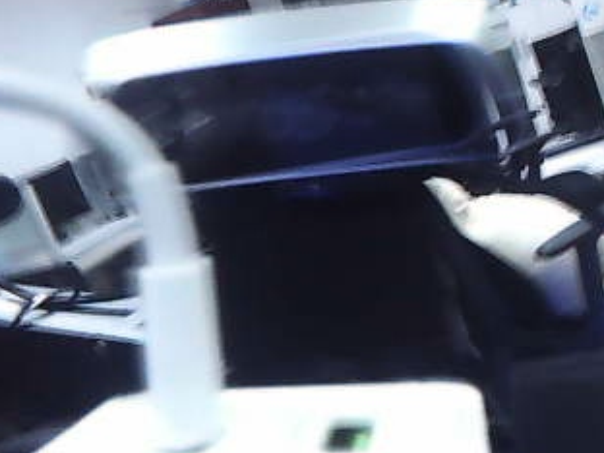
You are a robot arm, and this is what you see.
deeper of the surface at x=351, y=440 and the surface at x=20, y=332: the surface at x=20, y=332
proximity winner the surface at x=357, y=452 vs the surface at x=22, y=392: the surface at x=357, y=452
front-most of the surface at x=204, y=339, the surface at x=6, y=332: the surface at x=204, y=339
depth at the surface at x=469, y=409: 8.9 cm
